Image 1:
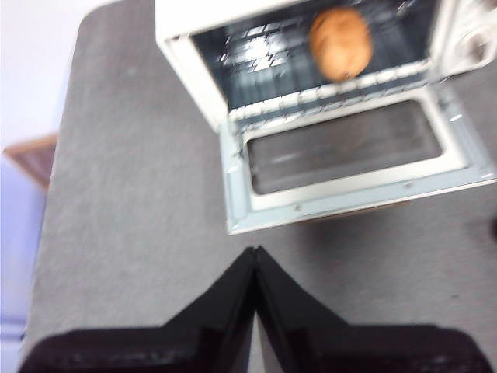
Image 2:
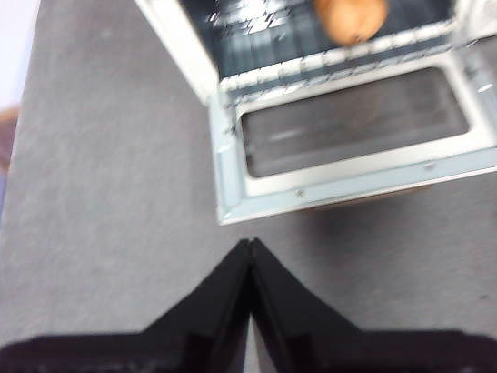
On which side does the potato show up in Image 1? right
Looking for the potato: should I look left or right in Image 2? right
